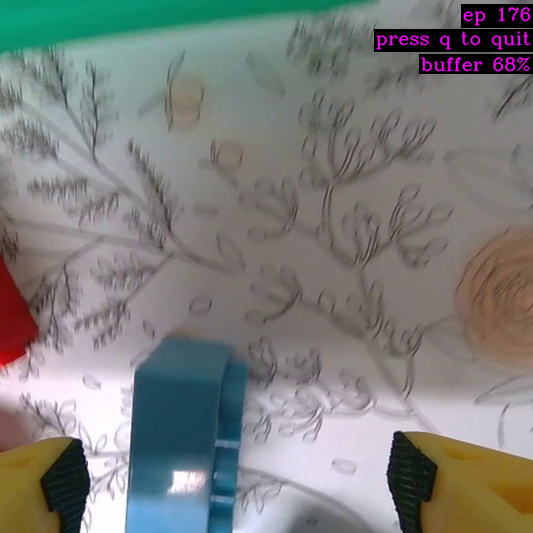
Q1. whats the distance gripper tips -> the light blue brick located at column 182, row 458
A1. 1.5 centimetres

